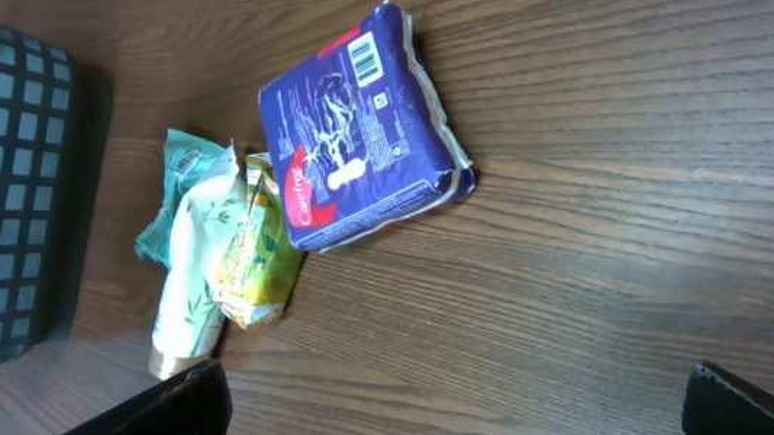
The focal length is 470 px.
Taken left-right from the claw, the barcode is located 0.054 m left.
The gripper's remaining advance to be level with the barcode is 0.232 m.
